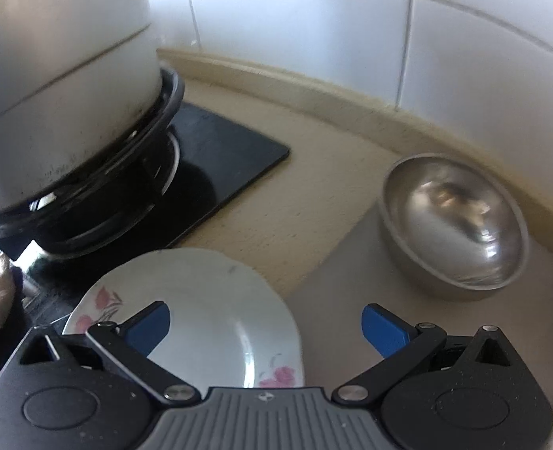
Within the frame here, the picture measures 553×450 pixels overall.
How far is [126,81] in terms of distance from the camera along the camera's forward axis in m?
0.17

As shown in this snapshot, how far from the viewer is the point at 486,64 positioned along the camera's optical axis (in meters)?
0.17

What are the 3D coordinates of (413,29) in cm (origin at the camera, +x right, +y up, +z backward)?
(12.4, 17.4, -19.5)

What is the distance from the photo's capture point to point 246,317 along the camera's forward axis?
17.9 centimetres

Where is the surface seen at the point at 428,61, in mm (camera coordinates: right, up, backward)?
(139, 148, -208)

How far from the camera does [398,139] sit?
271 mm

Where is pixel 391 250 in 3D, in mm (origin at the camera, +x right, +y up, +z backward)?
(72, -15, -174)

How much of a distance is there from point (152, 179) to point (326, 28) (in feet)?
0.77

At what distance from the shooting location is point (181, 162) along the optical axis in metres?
0.30

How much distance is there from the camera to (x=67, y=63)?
124mm

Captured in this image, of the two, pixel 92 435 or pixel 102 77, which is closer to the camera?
pixel 92 435

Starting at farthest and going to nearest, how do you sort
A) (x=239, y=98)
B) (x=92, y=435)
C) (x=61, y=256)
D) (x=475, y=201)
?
(x=239, y=98)
(x=61, y=256)
(x=475, y=201)
(x=92, y=435)

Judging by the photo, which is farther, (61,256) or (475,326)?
(61,256)

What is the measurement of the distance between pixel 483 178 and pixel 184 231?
0.794 ft

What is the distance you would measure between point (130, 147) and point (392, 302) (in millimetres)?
213

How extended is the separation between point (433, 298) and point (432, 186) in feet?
0.26

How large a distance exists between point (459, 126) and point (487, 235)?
11.5cm

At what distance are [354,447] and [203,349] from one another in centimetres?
15.0

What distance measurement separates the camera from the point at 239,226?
0.786 feet

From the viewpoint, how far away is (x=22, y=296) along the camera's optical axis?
205 mm

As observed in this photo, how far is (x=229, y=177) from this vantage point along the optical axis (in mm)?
272

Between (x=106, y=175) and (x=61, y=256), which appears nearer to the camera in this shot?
(x=106, y=175)

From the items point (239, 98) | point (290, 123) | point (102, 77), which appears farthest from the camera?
point (239, 98)
